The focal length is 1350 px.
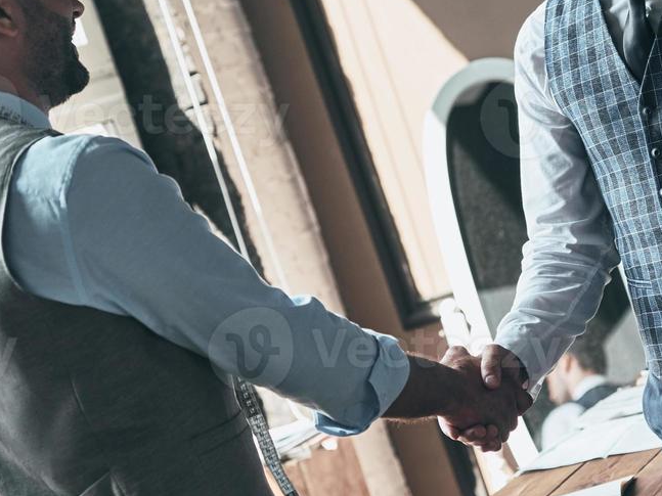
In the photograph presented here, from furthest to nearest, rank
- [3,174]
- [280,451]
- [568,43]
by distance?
1. [280,451]
2. [568,43]
3. [3,174]

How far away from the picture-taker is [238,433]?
155 centimetres

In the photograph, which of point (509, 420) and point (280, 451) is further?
point (280, 451)

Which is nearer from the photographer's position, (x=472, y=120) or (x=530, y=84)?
(x=530, y=84)

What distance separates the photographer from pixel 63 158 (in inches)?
56.2

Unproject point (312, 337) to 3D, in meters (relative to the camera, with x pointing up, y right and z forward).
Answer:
(-0.10, -0.02, 1.59)

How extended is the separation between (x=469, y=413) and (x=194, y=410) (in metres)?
0.53

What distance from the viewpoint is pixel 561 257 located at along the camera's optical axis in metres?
1.87

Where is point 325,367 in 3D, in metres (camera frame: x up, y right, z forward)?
(-0.14, -0.01, 1.60)

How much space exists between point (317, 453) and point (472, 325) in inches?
21.5

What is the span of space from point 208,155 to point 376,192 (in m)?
0.48

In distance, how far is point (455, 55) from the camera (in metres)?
3.51

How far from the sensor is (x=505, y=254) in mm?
3396

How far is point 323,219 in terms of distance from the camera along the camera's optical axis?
384 cm

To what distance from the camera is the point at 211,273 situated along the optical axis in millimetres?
1474

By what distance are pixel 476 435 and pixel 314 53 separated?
6.48 ft

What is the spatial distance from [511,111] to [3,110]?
201 cm

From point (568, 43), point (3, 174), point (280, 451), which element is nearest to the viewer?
point (3, 174)

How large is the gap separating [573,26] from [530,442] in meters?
1.71

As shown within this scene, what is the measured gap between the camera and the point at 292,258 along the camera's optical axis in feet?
12.2

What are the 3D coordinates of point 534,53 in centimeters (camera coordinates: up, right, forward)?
(26, 27, 177)

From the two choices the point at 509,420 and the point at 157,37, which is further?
the point at 157,37

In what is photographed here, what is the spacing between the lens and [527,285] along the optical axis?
1922mm
